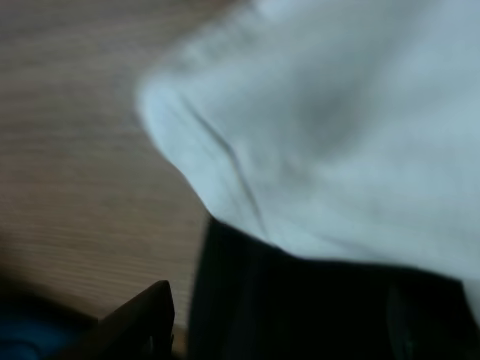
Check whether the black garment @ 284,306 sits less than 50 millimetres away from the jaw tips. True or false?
true
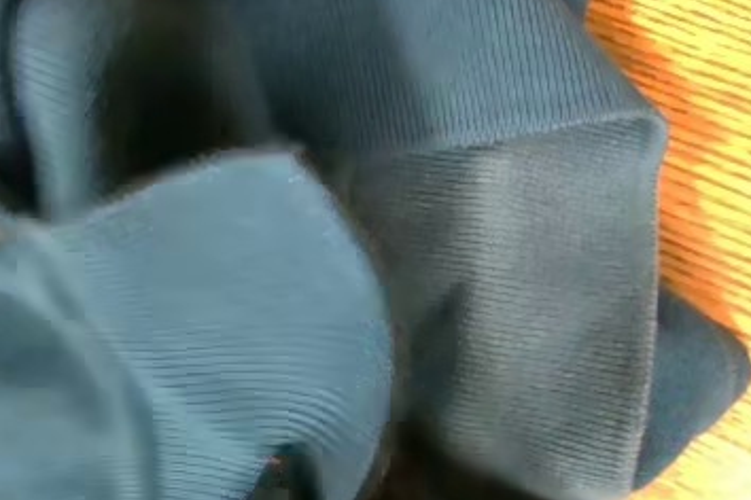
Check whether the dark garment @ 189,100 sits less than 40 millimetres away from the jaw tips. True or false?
false
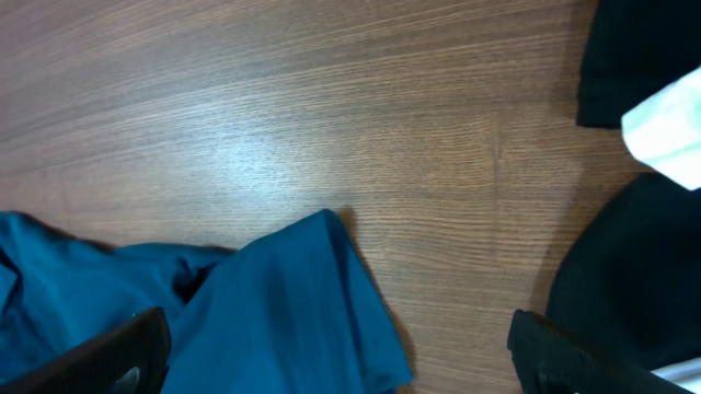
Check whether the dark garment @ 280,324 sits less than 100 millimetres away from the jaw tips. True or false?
false
